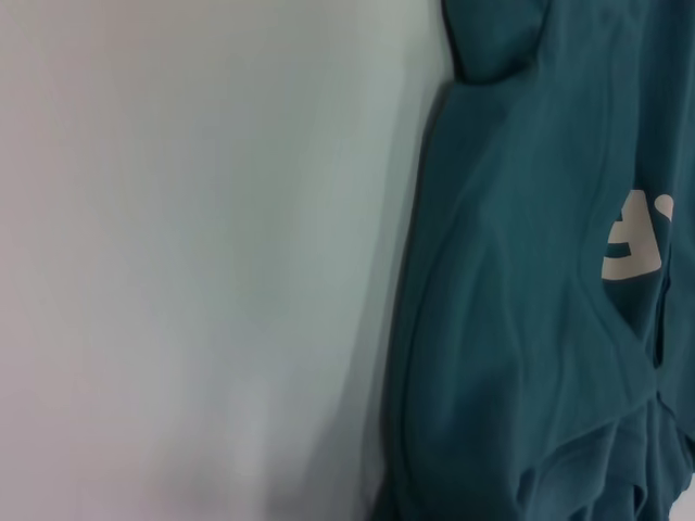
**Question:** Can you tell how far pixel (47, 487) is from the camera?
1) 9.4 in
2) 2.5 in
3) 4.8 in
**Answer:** 3) 4.8 in

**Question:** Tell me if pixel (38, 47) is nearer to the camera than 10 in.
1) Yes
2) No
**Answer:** 1) Yes

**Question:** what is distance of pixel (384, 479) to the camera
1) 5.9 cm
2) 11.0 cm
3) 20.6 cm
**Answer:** 3) 20.6 cm

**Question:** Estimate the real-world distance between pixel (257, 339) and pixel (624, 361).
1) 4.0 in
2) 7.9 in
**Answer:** 2) 7.9 in

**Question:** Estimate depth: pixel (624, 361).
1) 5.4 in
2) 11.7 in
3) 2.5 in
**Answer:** 2) 11.7 in

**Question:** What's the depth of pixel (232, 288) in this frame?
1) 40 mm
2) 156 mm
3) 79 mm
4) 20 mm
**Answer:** 2) 156 mm

